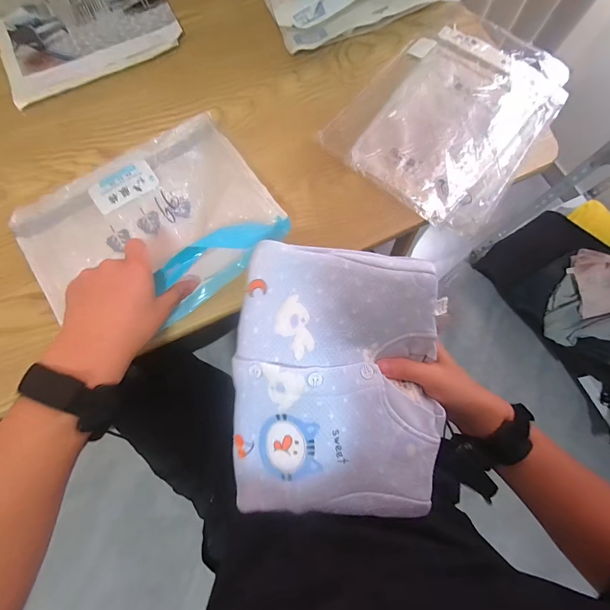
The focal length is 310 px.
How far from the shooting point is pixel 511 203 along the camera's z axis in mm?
1203

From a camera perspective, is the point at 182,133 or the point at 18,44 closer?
the point at 182,133

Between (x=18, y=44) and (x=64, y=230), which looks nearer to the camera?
(x=64, y=230)

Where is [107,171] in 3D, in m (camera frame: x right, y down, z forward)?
(-0.254, -0.173, 0.407)

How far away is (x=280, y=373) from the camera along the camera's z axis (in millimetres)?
285

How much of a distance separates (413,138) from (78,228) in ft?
1.501

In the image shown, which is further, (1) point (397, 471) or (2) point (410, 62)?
(2) point (410, 62)

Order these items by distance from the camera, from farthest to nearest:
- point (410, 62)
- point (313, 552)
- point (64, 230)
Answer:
point (410, 62) > point (64, 230) > point (313, 552)

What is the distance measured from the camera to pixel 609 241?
3.148ft

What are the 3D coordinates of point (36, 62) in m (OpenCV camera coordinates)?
(-0.411, -0.371, 0.482)

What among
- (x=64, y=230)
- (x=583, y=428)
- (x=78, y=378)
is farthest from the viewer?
(x=583, y=428)

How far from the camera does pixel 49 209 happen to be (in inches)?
15.59

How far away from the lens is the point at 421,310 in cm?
30.5

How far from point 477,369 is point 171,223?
1.072m

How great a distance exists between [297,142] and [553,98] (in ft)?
1.213

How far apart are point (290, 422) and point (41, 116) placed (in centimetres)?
54.7

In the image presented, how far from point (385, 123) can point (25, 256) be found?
1.627ft

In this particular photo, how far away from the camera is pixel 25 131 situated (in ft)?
1.442

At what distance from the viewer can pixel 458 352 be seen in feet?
3.607

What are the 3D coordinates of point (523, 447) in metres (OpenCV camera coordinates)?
(0.220, 0.144, 0.317)

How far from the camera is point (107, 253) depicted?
1.293ft

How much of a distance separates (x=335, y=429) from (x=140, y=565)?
43.40 inches

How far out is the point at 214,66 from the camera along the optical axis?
475 millimetres
